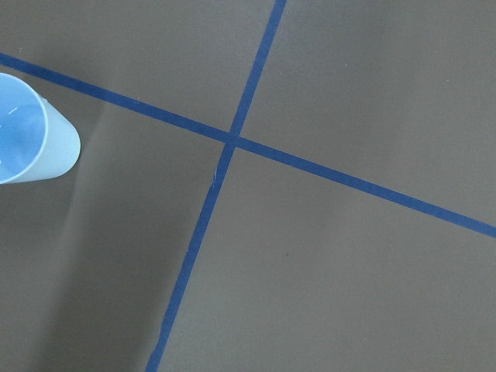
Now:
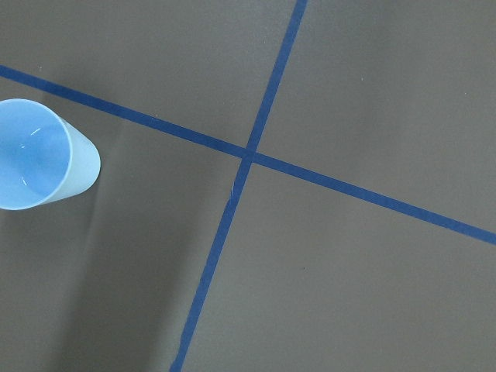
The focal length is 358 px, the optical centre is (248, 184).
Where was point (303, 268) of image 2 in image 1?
[286, 254]
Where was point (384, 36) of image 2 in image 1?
[368, 23]
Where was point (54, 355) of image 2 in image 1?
[29, 343]
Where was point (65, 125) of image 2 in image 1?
[41, 100]
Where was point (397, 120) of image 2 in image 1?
[381, 106]
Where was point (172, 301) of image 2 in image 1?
[152, 287]
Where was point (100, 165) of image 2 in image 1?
[80, 147]
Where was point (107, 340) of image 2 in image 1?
[84, 328]
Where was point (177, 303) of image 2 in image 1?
[158, 290]
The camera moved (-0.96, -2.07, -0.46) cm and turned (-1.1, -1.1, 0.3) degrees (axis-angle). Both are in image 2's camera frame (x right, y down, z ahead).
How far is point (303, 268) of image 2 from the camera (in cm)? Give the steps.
Same point in image 1: (286, 254)
Lens distortion: small
With the camera's turn undone = (286, 254) rotated by (1.1, 1.1, -0.3) degrees = (293, 247)
Disparity in y = 247 - 268 = -21 px
Pixels from centre = 247 - 184 = 63 px
Depth = (focal length · move down - pixels from centre · move ahead) / disparity = (358 · (-2.07) - 63 · (-0.46)) / (-21) = (-741.06 - (-28.98)) / (-21) = -712.08 / (-21) = 33.9 cm
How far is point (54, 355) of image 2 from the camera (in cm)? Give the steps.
Same point in image 1: (29, 343)
Lens distortion: small
With the camera's turn undone = (29, 343) rotated by (1.1, 1.1, -0.3) degrees = (41, 334)
Disparity in y = 334 - 355 = -21 px
Pixels from centre = 334 - 184 = 150 px
Depth = (focal length · move down - pixels from centre · move ahead) / disparity = (358 · (-2.07) - 150 · (-0.46)) / (-21) = (-741.06 - (-69)) / (-21) = -672.06 / (-21) = 32.0 cm
